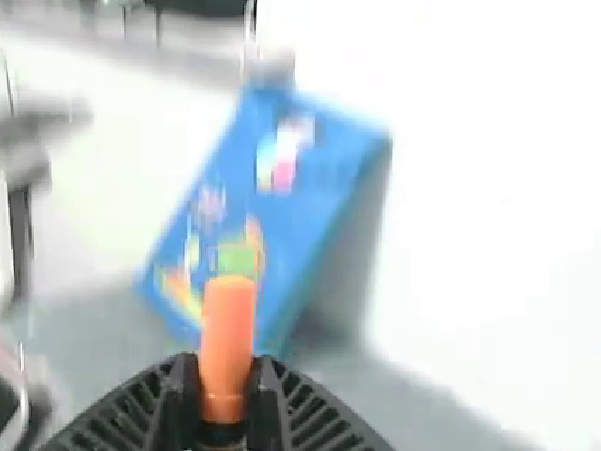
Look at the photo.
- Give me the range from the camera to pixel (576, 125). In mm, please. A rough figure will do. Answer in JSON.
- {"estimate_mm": 468}
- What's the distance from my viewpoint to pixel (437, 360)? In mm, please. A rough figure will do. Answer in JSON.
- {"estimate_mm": 598}
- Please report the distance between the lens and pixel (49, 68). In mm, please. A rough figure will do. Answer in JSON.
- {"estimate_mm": 1099}
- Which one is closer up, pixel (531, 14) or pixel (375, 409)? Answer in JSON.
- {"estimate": "pixel (531, 14)"}
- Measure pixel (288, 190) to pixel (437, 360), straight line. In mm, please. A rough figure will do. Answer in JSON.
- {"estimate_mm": 213}
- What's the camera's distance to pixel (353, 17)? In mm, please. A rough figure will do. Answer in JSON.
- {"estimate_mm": 585}
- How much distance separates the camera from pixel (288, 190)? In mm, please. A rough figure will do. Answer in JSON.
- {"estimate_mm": 610}
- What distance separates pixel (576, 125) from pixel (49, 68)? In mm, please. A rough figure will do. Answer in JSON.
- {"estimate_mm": 917}
